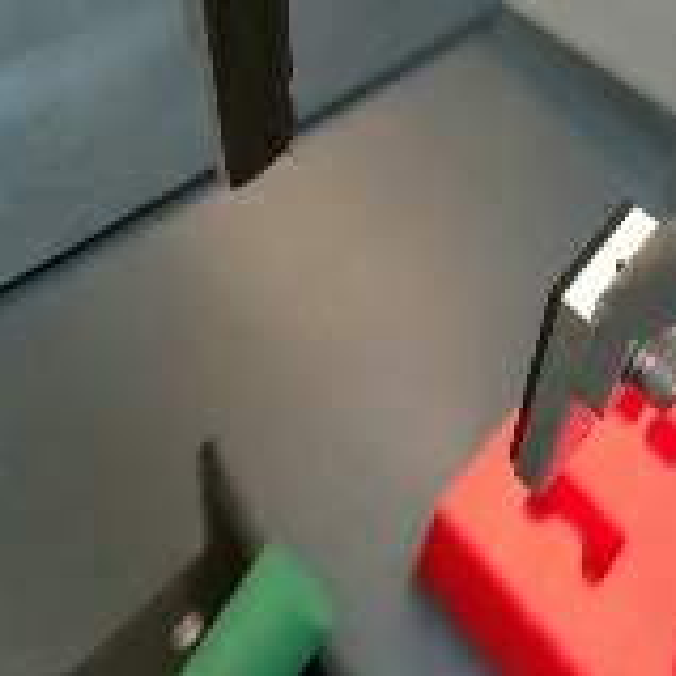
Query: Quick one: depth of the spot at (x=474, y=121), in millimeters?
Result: Approximately 507 mm.
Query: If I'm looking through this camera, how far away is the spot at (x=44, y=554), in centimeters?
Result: Approximately 30.7 cm.
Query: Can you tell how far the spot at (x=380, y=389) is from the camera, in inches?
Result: Approximately 14.9 in.
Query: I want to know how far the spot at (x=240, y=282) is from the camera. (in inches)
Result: Approximately 15.8 in.
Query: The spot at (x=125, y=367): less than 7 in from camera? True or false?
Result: False.
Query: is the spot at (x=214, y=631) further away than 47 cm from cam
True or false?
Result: False.
